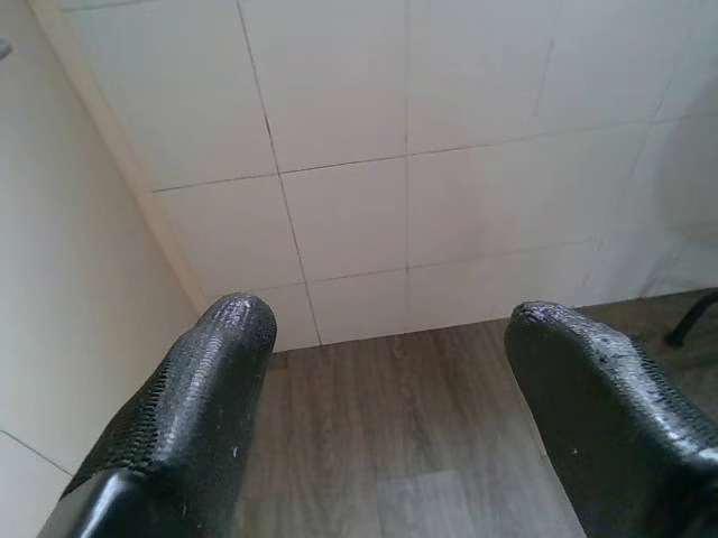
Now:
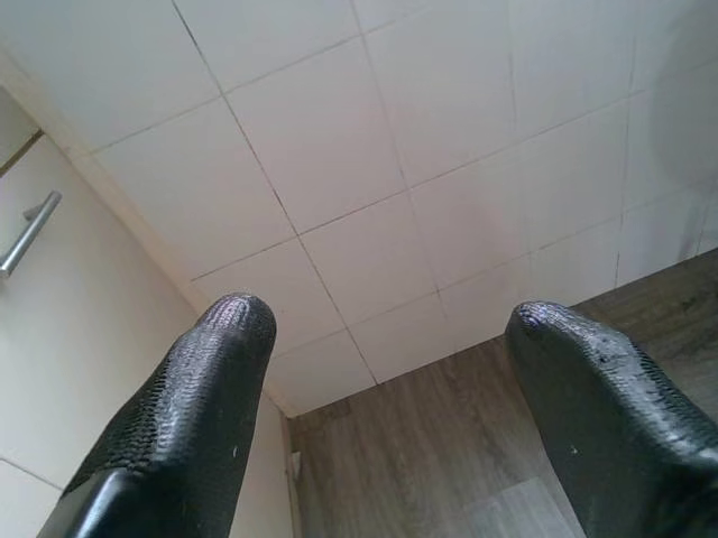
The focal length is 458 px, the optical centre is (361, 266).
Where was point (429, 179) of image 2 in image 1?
[431, 152]
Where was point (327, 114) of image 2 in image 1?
[345, 50]
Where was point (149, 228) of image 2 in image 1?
[117, 121]
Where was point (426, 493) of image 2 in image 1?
[344, 462]
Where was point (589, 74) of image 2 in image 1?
[621, 88]
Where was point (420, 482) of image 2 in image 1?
[340, 450]
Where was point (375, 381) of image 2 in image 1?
[319, 341]
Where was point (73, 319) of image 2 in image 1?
[3, 201]
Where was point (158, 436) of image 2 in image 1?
on the gripper
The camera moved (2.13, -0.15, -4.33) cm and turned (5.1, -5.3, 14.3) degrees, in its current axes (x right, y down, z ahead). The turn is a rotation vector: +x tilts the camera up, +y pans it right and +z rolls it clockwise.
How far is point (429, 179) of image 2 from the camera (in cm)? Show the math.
Same point in image 1: (431, 152)
Lens distortion: small
With the camera's turn undone = (431, 152) rotated by (-5.1, 5.3, -14.3) degrees = (447, 174)
Parallax in x = 447 − 429 = 18 px
Pixels from centre = 447 − 361 = 86 px
Depth = (focal length × move right − pixels from centre × move ahead) / parallax = (458 × 2.13 − 86 × (-4.33)) / 18 = (975.54 − (-372.38)) / 18 = 1347.92 / 18 = 74.9 cm
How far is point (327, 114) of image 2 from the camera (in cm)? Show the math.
Same point in image 1: (345, 50)
Lens distortion: small
With the camera's turn undone = (345, 50) rotated by (-5.1, 5.3, -14.3) degrees = (341, 103)
Parallax in x = 341 − 327 = 14 px
Pixels from centre = 341 − 361 = -20 px
Depth = (focal length × move right − pixels from centre × move ahead) / parallax = (458 × 2.13 − (-20) × (-4.33)) / 14 = (975.54 − 86.6) / 14 = 888.94 / 14 = 63.5 cm
